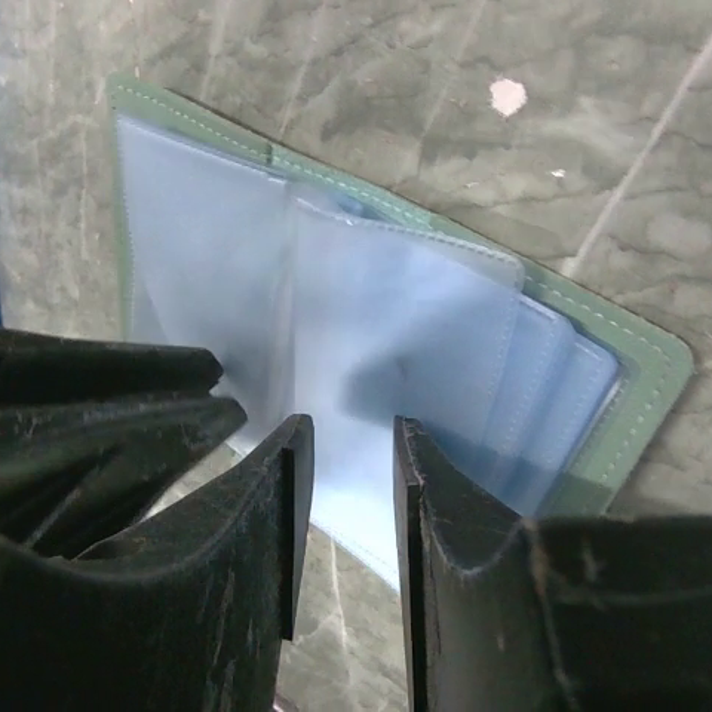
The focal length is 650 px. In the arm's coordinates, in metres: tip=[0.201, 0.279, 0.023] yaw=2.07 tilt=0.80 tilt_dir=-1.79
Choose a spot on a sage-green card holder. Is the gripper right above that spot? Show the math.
Sage-green card holder: at (150, 110)
Spot straight below the gripper: (386, 413)
Offset right in the image: about -0.086 m
Offset up in the image: about 0.070 m
Image right, in the arm's axes = (cos(yaw), sin(yaw)) = (cos(2.07), sin(2.07)) = (-0.479, 0.878)
Image up, in the arm's axes = (-sin(yaw), cos(yaw)) = (-0.878, -0.479)
Move = offset right * image right + offset up * image up = -0.086 * (-0.479, 0.878) + 0.070 * (-0.878, -0.479) = (-0.020, -0.109) m
Goal = tip + move = (0.201, 0.279) + (-0.020, -0.109) = (0.181, 0.170) m
Distance to move = sqrt((-0.020)^2 + (-0.109)^2) = 0.111 m
Lined up (within 0.02 m)? 0.111 >= 0.02, so no
